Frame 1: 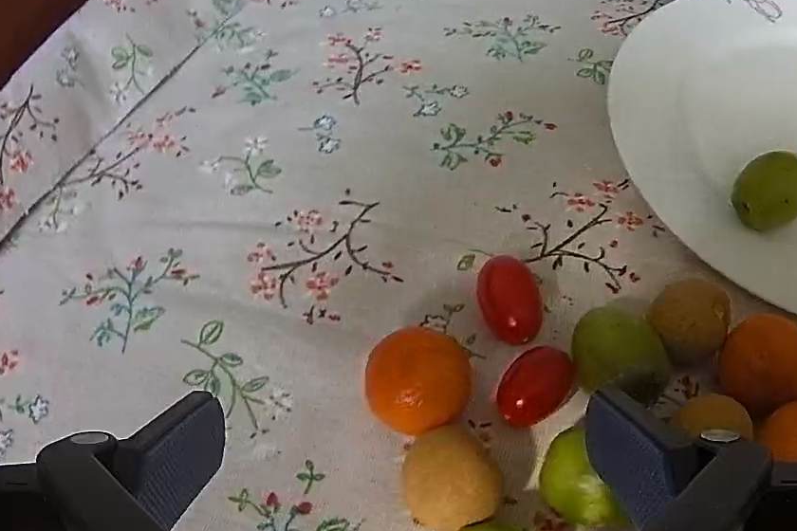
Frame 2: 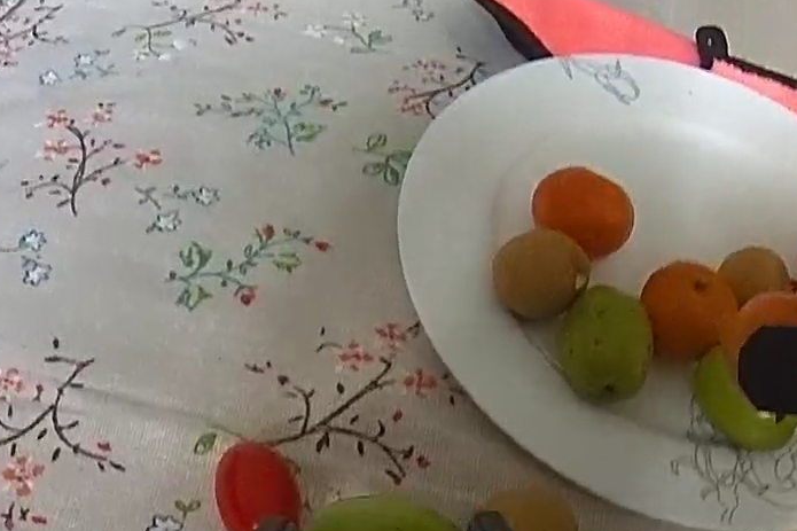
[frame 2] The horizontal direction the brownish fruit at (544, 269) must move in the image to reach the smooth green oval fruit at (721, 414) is right.
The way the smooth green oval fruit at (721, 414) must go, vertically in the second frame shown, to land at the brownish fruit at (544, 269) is up.
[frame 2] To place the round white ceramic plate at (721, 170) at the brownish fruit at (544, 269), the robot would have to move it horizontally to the left in the image.
